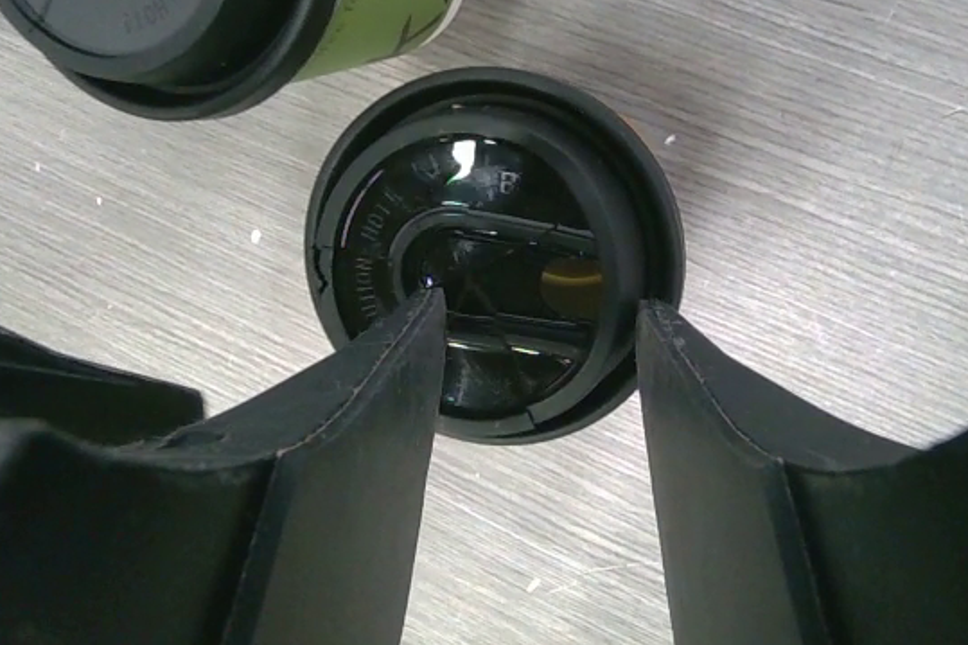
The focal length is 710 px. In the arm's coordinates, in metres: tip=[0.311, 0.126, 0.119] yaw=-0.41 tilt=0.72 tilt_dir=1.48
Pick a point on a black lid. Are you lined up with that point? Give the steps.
Black lid: pixel (494, 185)
Going straight down, the gripper lands at: (537, 313)
Gap right in the picture ~ -0.010 m
Gap up in the picture ~ 0.027 m
Picture right, in the arm's axes = (cos(yaw), sin(yaw)) = (cos(-0.41), sin(-0.41)) = (0.917, -0.399)
Picture up, in the arm's axes = (-sin(yaw), cos(yaw)) = (0.399, 0.917)
Move = gap right * picture right + gap up * picture up = -0.010 * (0.917, -0.399) + 0.027 * (0.399, 0.917) = (0.002, 0.029) m
Goal = tip + move = (0.311, 0.126) + (0.002, 0.029) = (0.313, 0.155) m
Distance to move = sqrt(0.002**2 + 0.029**2) = 0.029 m
Lined up (within 0.02 m)? 0.029 >= 0.02, so no
